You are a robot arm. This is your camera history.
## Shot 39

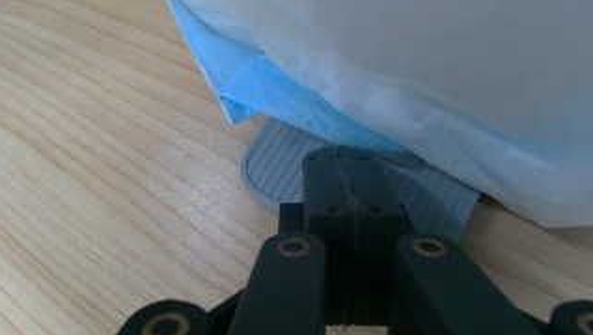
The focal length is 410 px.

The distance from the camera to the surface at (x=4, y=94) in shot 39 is eighteen centimetres.
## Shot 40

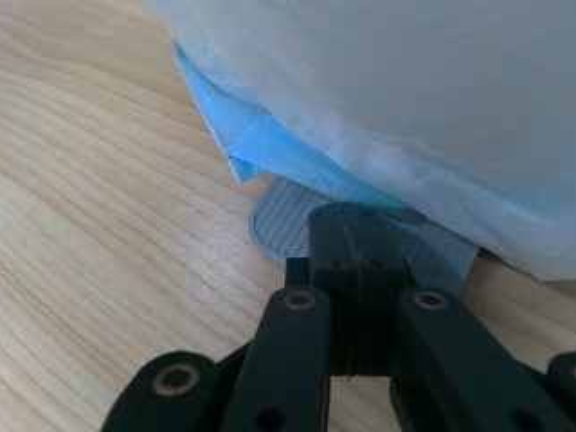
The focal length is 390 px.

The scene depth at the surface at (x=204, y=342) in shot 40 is twelve centimetres.
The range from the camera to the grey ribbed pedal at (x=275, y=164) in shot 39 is thirteen centimetres.
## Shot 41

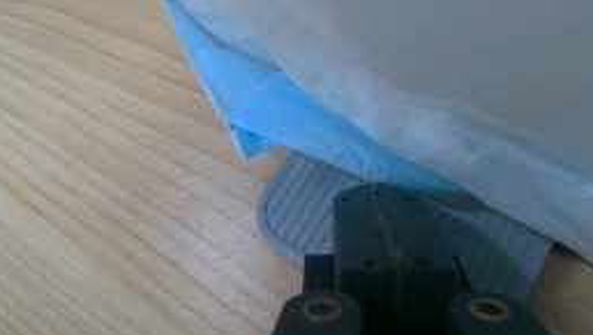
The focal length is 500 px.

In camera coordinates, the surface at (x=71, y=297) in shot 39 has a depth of twelve centimetres.
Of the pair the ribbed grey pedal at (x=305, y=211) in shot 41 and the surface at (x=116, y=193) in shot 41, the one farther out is the surface at (x=116, y=193) in shot 41.
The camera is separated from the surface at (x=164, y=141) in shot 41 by seventeen centimetres.
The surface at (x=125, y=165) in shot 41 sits sixteen centimetres from the camera.
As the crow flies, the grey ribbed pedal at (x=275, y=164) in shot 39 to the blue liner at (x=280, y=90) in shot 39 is three centimetres.
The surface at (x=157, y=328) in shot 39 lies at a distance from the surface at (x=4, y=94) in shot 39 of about seventeen centimetres.
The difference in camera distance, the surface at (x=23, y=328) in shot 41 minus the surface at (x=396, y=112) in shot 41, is four centimetres.
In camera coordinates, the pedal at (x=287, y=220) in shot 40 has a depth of thirteen centimetres.
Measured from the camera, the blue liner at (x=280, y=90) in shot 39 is eleven centimetres away.
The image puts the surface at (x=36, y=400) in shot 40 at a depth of twelve centimetres.
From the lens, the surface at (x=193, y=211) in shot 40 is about fifteen centimetres away.
